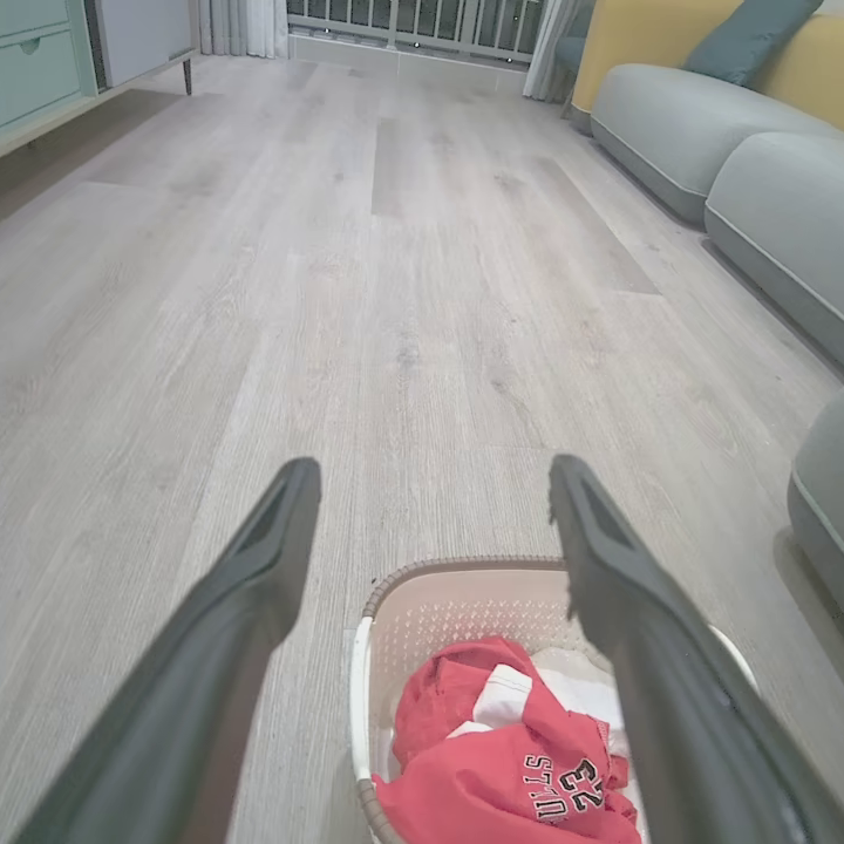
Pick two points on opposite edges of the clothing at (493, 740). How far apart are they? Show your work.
Physical size: about 17.5 cm
Edge pixels: (394, 740), (607, 740)
Apparent size = 607 - 394 = 213 px
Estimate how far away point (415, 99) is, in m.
3.106
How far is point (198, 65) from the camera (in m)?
3.056
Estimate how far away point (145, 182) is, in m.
1.567
